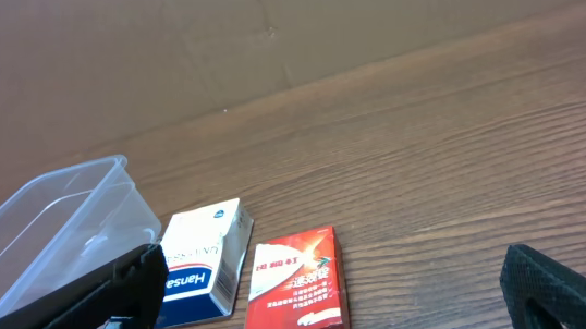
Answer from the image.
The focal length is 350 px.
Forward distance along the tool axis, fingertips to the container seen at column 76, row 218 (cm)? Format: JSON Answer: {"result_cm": 18.1}
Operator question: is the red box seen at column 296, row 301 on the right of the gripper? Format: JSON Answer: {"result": false}
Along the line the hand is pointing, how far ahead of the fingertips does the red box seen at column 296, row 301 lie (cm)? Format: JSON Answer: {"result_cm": 10.7}
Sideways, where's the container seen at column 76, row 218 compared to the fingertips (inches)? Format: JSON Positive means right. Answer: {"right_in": -8.9}
